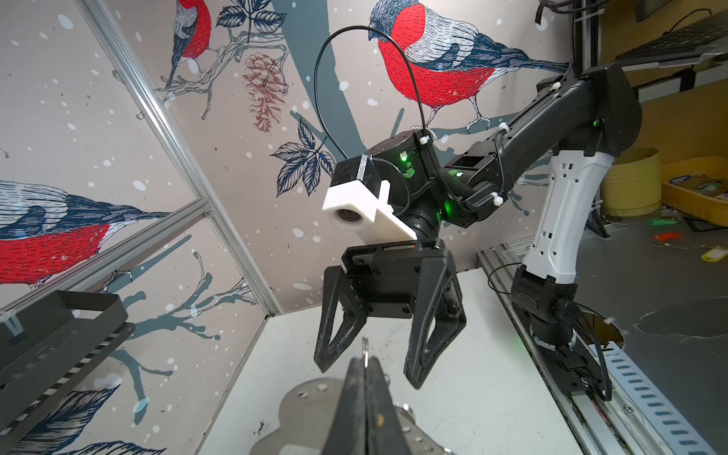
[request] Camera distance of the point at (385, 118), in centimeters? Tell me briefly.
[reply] The point at (385, 118) appears at a camera distance of 63.4 cm.
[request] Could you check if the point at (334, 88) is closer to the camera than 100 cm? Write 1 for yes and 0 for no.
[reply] 1
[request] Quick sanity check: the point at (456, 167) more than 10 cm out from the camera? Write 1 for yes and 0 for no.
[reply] 1
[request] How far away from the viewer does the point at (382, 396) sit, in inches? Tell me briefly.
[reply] Relative to the camera, the point at (382, 396) sits at a depth of 2.9 in.
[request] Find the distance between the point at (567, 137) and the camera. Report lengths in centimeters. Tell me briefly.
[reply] The camera is separated from the point at (567, 137) by 37.4 cm.
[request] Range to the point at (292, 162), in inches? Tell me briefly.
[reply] In this image, the depth of the point at (292, 162) is roughly 27.8 in.
